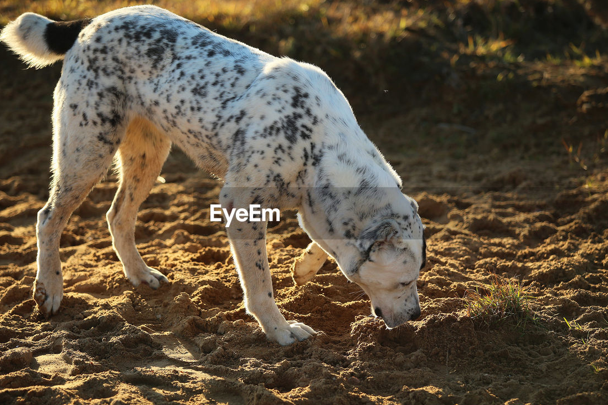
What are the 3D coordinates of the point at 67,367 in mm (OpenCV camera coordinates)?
(-1460, 1020, 3716)

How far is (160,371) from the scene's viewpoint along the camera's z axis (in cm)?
370

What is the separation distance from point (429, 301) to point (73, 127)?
9.66ft

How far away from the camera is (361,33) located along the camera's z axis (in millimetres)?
8541

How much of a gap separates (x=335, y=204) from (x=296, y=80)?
92cm

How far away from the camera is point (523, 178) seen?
6703 mm

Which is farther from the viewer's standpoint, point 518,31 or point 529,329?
point 518,31

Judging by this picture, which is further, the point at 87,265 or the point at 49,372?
the point at 87,265

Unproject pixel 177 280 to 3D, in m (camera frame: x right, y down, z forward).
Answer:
(-1.04, 0.64, 4.98)

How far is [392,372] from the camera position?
146 inches

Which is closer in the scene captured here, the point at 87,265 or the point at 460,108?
the point at 87,265

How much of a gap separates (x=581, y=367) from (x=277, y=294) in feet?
7.29

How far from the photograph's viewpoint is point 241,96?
4.14 m

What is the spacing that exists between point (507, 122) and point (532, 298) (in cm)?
379

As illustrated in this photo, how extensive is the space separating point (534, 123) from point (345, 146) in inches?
177

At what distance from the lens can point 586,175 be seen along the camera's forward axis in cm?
660

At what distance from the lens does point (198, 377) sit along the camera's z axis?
3.67m

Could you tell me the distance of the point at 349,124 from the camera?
159 inches

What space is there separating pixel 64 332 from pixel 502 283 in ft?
10.3

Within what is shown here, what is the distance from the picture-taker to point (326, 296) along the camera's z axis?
15.6 ft

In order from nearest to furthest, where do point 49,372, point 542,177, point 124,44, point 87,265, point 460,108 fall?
point 49,372, point 124,44, point 87,265, point 542,177, point 460,108

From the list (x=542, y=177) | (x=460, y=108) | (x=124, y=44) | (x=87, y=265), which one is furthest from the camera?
(x=460, y=108)

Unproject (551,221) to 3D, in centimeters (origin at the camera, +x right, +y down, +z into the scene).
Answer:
(239, 18, 587)
